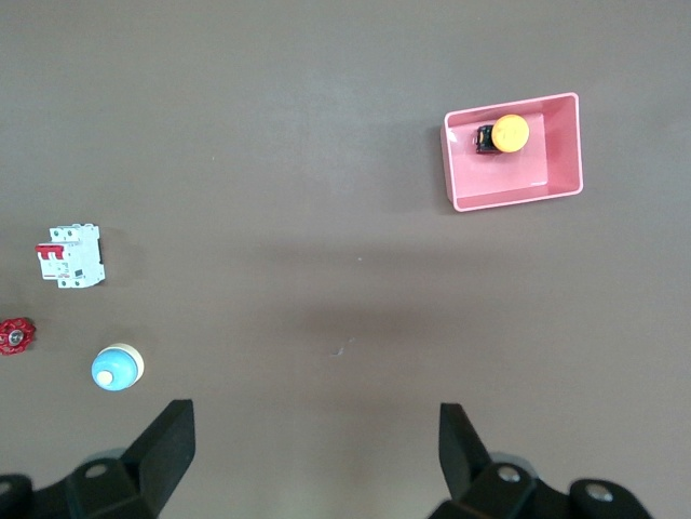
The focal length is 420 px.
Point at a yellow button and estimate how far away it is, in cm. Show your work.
Position in the image: (510, 132)
Endpoints: (491, 133), (528, 133)
Apparent span = 528 - 491 = 37 px
Actual span: about 4.0 cm
Depth = focal length * actual span / apparent span = 420 * 4.0 / 37 = 45.4 cm
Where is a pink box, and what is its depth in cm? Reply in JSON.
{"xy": [545, 170], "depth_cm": 52.6}
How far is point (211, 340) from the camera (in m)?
0.58
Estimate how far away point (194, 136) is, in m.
0.53
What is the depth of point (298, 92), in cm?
51.9
